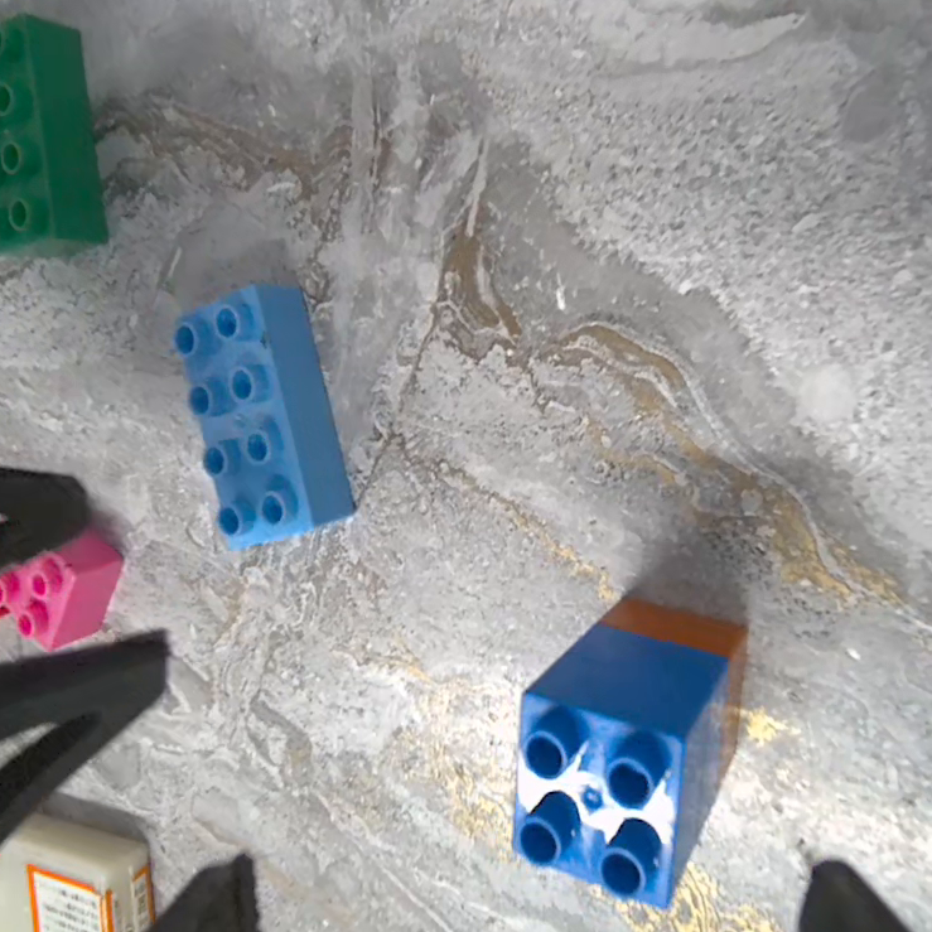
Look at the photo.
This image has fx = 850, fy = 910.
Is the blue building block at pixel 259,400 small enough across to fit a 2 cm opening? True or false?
false

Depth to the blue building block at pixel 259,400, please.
Depth: 22.7 cm.

